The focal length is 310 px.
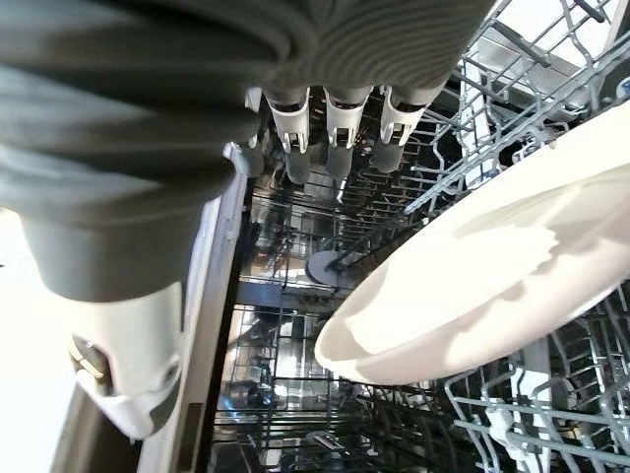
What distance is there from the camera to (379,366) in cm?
10.3

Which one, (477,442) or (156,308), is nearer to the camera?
(156,308)

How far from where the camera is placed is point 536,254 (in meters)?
0.179

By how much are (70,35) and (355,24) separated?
47 millimetres

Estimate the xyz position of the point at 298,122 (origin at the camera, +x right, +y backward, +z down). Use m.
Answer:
(-0.001, -0.146, -0.061)

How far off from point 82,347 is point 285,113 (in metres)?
0.118

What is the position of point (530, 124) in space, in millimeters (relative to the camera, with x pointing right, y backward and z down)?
(145, -197, -80)

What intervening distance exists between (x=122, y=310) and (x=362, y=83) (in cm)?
7.4

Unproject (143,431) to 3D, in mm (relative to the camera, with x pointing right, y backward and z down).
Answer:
(-40, -79, 45)

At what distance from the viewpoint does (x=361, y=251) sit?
0.480 metres

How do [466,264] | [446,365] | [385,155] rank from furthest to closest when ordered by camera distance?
[466,264]
[385,155]
[446,365]

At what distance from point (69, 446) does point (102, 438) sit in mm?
20

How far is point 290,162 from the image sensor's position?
0.175 m

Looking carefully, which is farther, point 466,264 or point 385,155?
point 466,264

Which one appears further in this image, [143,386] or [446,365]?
[446,365]

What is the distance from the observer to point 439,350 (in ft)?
0.299

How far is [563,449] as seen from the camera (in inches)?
7.02

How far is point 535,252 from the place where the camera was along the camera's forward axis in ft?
0.596

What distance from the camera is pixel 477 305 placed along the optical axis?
8.3cm

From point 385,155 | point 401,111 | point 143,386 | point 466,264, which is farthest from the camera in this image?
point 466,264

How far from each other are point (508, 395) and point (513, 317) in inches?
9.12

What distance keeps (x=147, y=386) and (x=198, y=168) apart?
5.1 cm

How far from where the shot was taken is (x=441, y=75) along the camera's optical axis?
0.266ft
